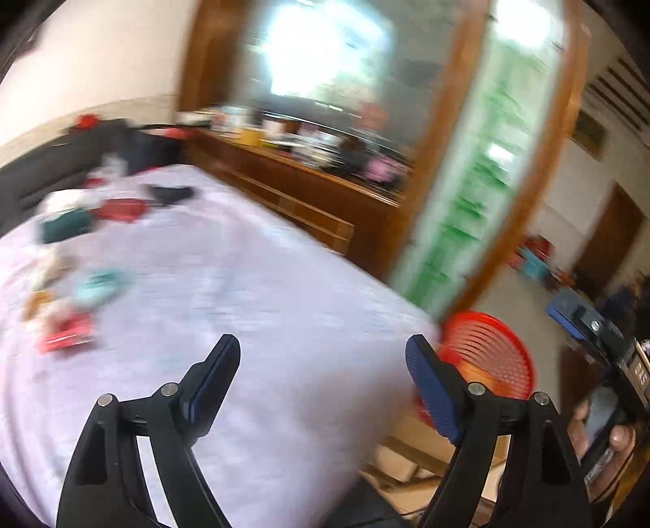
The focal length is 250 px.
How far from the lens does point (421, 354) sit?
9.5cm

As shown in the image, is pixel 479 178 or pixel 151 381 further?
pixel 479 178

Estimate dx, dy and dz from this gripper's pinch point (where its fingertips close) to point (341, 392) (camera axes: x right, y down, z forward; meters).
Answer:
(0.022, 0.113, 0.145)

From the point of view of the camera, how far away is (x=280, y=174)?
723 mm

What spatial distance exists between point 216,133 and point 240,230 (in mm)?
674

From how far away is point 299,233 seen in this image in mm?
523

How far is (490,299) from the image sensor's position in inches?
77.28

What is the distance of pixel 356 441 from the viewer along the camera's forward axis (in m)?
0.229

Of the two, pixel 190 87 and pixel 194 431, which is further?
pixel 190 87

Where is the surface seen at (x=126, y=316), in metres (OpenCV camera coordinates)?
(-0.280, 0.065, 0.269)

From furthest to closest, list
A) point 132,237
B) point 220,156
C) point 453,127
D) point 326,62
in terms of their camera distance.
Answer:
point 220,156
point 326,62
point 453,127
point 132,237

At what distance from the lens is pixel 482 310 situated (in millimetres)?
1813

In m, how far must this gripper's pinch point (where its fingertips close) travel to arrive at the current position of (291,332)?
0.212

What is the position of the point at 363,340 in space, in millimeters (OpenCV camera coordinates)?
(59, 101, 348)

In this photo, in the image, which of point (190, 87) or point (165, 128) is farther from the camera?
point (165, 128)

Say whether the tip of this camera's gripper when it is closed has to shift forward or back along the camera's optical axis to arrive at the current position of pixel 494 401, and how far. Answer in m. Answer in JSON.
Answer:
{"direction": "back", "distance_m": 0.069}

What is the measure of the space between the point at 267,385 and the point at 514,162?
72.2cm

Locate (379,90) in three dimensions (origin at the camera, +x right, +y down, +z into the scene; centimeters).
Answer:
(17.0, -54.6, 59.7)

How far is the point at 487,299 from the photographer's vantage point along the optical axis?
195.1 cm

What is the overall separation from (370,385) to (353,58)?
2.893ft

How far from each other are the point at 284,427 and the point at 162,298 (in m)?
0.249

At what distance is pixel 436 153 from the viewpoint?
47.7 centimetres

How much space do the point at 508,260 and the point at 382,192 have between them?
358mm

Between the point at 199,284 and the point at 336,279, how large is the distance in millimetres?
232

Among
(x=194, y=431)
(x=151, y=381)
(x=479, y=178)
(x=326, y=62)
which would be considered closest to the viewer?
(x=194, y=431)

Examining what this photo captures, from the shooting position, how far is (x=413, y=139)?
61.0 centimetres

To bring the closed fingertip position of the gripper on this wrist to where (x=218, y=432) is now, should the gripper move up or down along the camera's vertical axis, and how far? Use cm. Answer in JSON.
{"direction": "down", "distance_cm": 13.4}
